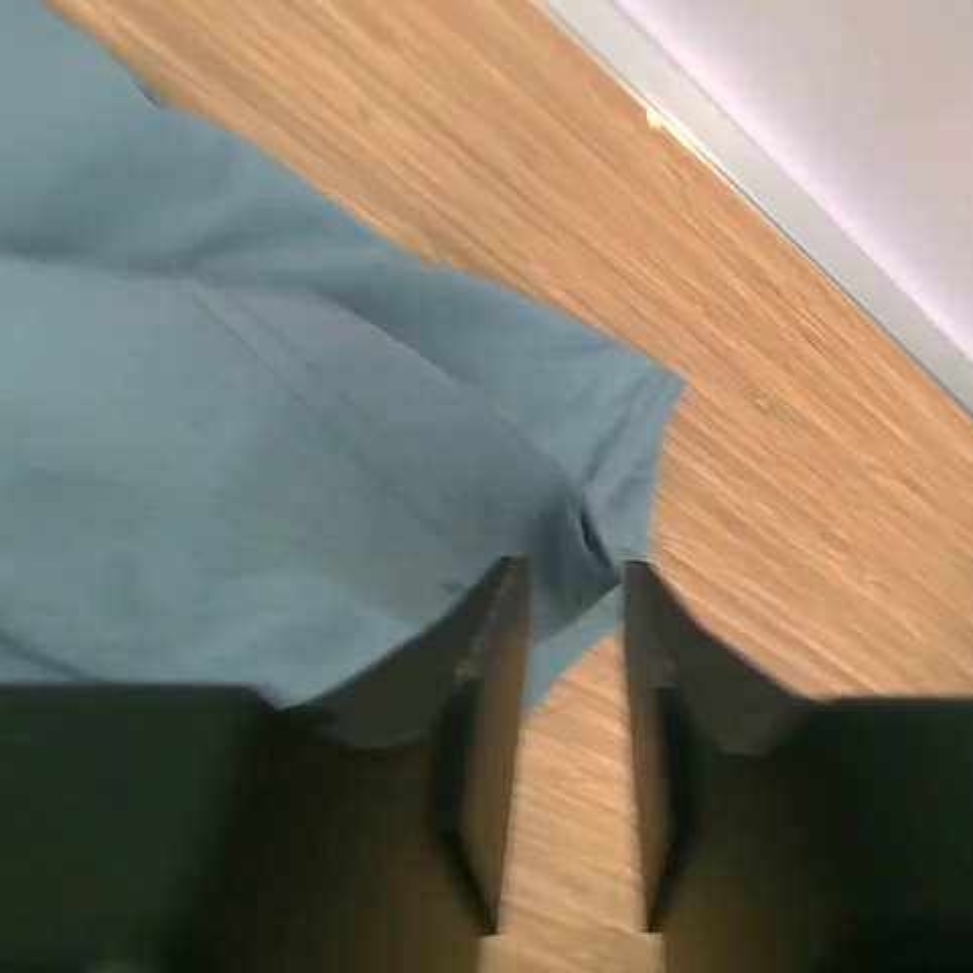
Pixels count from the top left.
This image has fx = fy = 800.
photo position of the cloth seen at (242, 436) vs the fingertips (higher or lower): higher
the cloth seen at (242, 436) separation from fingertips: 127 mm
